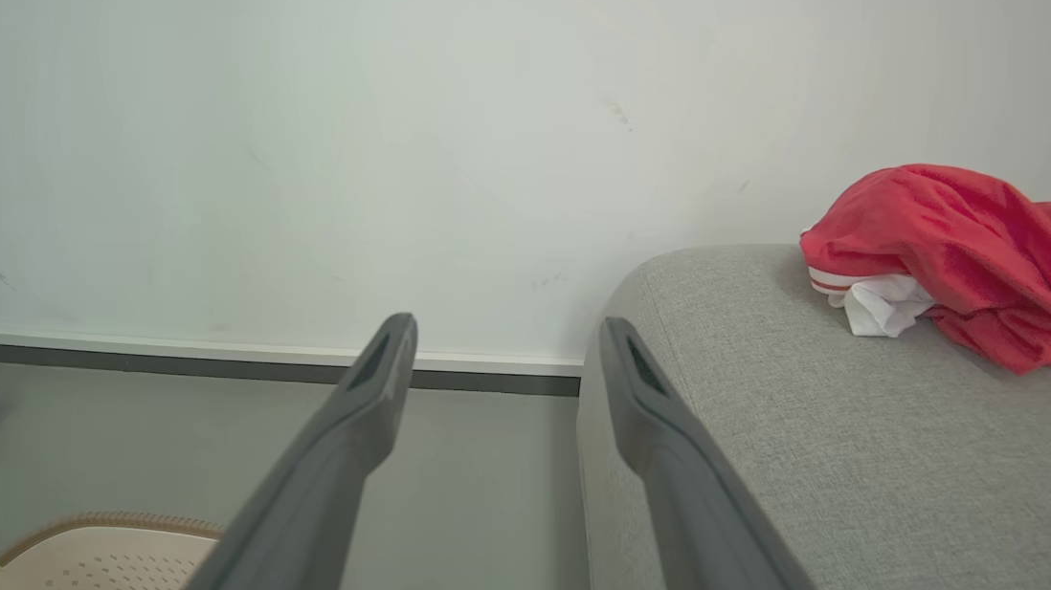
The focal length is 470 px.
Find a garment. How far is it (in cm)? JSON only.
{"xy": [965, 263], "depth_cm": 24.1}
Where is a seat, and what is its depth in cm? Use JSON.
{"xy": [860, 453], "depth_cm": 22.6}
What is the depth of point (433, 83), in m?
0.504
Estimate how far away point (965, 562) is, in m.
0.177
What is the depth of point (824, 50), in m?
0.460
